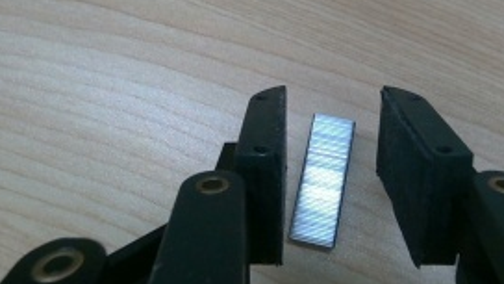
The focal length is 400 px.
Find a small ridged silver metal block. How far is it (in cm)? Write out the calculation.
Location: (321, 192)
Opposite edges: (311, 244), (334, 118)
Span in the image = sqrt((334 - 311)^2 + (244 - 118)^2) = 128 px
Physical span: about 3.5 cm
Depth = focal length * physical span / span in the image = 400 * 3.5 / 128 = 10.9 cm
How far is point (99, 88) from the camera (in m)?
0.130
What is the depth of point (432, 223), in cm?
7.4
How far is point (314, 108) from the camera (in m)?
0.127
